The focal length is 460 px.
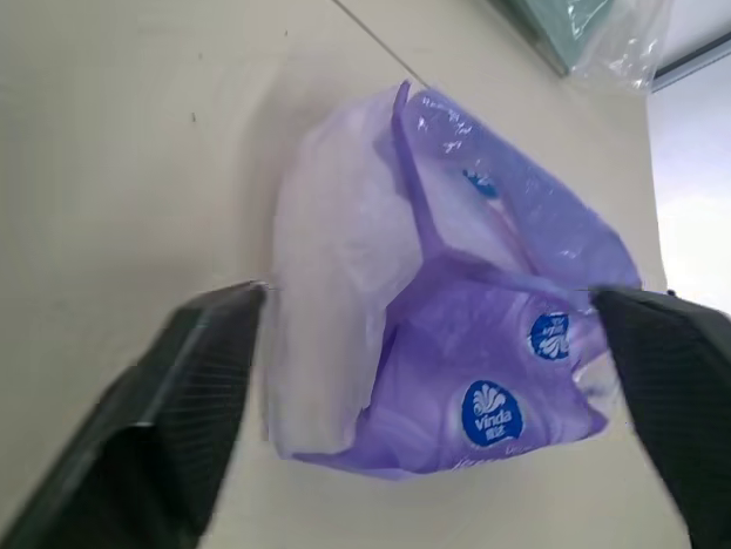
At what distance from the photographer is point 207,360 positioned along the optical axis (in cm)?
6.8

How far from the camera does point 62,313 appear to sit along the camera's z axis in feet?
0.320

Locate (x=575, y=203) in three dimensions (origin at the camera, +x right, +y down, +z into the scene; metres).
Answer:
(0.072, -0.024, 0.159)

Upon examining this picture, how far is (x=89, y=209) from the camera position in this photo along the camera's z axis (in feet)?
0.351

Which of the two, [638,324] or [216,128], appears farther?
[216,128]

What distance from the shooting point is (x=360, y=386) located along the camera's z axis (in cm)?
10.1

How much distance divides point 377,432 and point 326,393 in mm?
15

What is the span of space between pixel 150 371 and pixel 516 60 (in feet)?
1.116

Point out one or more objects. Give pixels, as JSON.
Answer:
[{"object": "purple packet", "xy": [455, 344]}]

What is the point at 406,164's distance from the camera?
0.359 ft

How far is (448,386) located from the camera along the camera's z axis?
0.392 ft

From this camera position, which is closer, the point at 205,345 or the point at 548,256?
the point at 205,345

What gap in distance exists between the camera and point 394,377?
0.362ft

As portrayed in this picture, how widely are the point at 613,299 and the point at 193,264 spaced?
0.322 feet

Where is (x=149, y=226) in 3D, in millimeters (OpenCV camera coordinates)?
(-54, -12, 115)

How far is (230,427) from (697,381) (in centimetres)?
7.4

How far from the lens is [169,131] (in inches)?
4.97
